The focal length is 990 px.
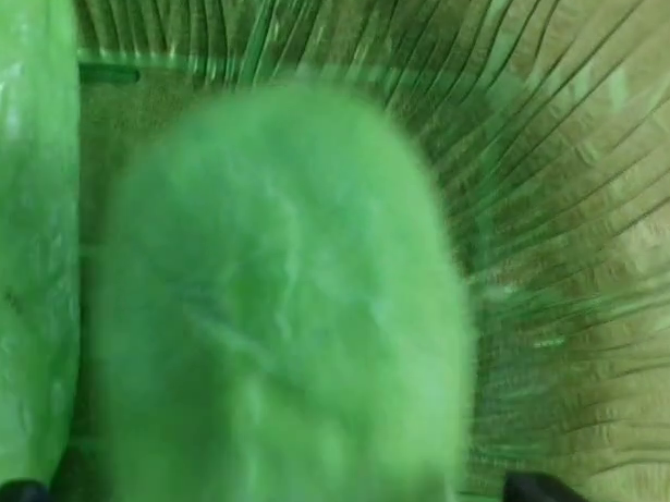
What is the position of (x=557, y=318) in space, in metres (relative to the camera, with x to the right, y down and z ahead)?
(0.039, 0.012, 0.180)

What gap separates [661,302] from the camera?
0.17 meters

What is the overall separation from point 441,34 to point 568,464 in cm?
8.0

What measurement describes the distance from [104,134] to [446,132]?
0.212 feet

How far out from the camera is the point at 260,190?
145 mm

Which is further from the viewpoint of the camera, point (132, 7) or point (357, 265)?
point (132, 7)

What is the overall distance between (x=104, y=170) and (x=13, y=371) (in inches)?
2.04

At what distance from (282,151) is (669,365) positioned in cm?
7.5

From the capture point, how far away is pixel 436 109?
0.605 ft

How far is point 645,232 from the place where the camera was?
0.17 meters

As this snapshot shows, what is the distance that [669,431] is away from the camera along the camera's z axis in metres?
0.17

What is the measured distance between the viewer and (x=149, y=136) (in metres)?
0.19

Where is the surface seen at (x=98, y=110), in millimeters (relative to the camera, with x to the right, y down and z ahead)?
(-46, -27, 189)

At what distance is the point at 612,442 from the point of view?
0.573 ft

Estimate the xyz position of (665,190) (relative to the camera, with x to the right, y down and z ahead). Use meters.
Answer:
(0.053, -0.010, 0.166)

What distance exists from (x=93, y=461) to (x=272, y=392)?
6.0cm

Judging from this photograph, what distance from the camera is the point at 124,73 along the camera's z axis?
0.621 feet

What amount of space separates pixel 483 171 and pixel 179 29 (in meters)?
0.06

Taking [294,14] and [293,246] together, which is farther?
[294,14]

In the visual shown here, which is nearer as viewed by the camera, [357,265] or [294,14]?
[357,265]

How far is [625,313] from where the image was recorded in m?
0.17
